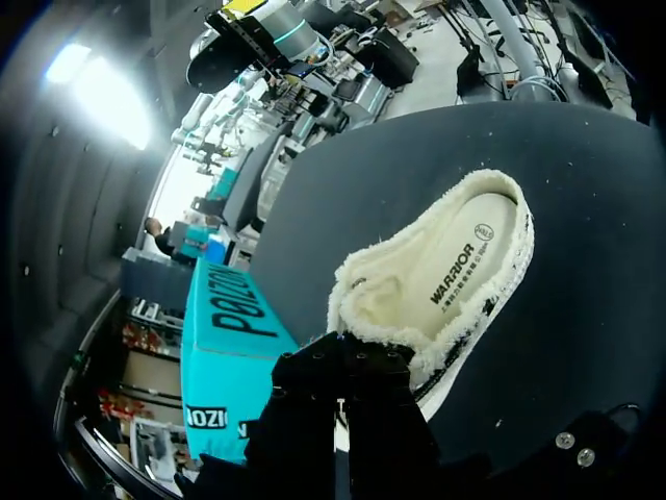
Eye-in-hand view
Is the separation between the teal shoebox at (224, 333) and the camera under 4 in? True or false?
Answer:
false
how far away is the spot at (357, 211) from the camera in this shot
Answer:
about 11.9 in
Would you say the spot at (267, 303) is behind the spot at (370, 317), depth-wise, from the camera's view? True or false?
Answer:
true
